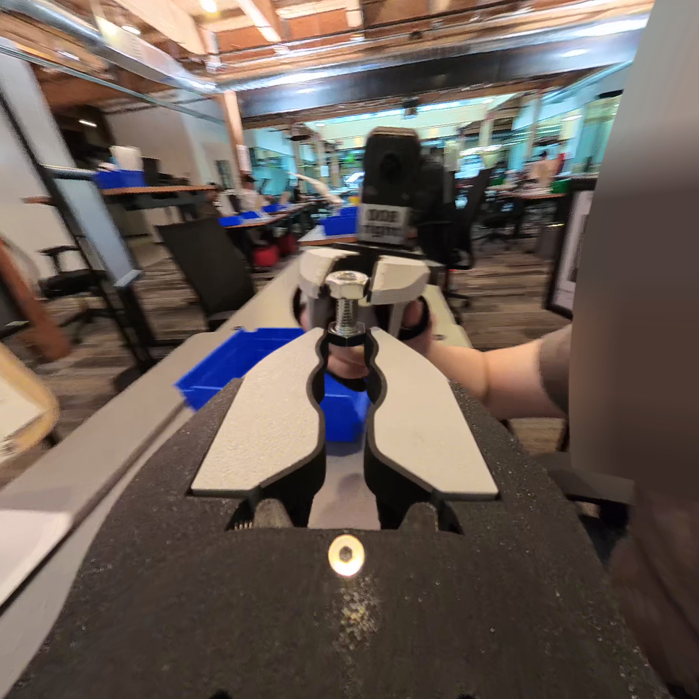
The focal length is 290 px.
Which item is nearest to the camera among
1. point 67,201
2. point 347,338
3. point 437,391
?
point 437,391

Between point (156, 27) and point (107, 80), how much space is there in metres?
1.812

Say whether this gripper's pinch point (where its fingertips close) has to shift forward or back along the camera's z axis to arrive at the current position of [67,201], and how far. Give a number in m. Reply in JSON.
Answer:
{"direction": "forward", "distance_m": 0.552}

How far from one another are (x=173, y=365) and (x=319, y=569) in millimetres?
801

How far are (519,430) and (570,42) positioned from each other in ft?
20.806

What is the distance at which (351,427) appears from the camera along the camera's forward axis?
437 mm

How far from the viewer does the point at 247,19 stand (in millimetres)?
4497

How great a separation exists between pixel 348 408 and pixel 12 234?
18.030 feet

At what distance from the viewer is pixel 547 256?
3705 mm

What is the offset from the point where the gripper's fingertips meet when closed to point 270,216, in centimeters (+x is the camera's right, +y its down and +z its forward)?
(-124.2, -208.4, 447.9)

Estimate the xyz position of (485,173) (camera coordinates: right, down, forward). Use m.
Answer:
(0.957, -1.245, 2.071)

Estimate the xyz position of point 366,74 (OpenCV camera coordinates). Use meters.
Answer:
(0.290, -4.608, 4.919)

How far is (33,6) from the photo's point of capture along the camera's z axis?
2593mm

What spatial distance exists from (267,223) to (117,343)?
2.407 meters

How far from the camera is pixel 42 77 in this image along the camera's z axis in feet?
15.310

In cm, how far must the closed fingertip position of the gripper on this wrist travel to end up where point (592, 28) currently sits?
683.3

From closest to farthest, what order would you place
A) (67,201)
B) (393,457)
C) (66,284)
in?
(393,457)
(67,201)
(66,284)

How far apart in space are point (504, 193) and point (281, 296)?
4.505 m

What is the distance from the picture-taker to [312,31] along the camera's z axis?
4.568 meters

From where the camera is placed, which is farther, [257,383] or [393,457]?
[257,383]

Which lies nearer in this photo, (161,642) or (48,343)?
(161,642)

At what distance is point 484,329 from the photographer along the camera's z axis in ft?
7.430

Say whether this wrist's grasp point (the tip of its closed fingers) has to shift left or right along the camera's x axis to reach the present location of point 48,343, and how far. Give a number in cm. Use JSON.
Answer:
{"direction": "left", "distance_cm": 243.0}

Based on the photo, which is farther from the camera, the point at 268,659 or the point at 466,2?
the point at 466,2

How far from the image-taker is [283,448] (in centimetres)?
7.2

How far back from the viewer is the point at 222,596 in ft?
0.145

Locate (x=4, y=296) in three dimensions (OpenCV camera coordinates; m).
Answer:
(-0.862, -0.132, 0.734)
